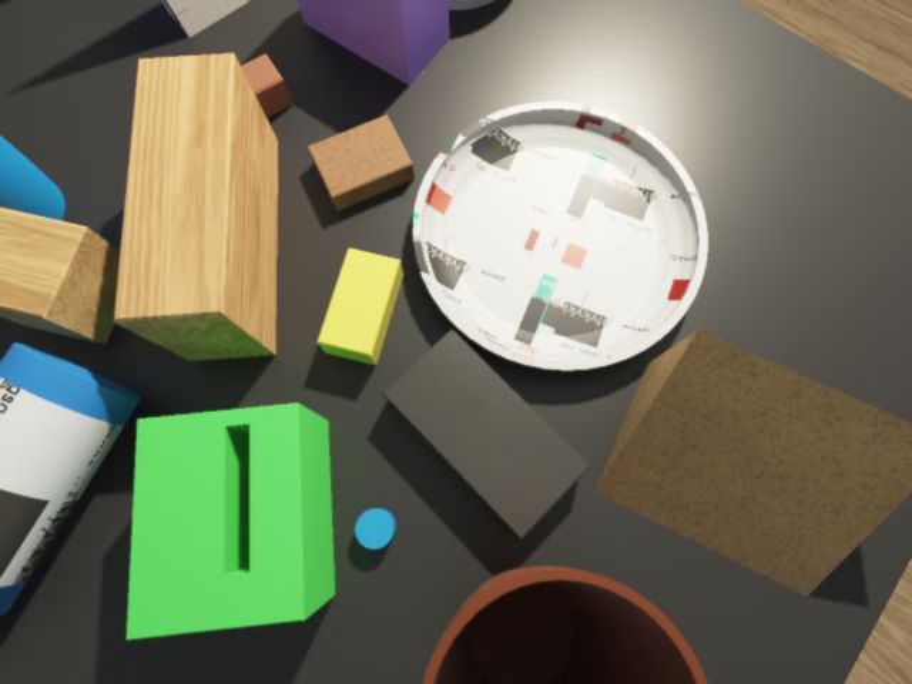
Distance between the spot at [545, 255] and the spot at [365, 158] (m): 0.12
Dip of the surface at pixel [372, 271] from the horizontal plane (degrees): 0
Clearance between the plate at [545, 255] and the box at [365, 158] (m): 0.01
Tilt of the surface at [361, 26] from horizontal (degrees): 90
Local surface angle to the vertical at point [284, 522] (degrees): 90
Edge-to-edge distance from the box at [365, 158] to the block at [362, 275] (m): 0.04
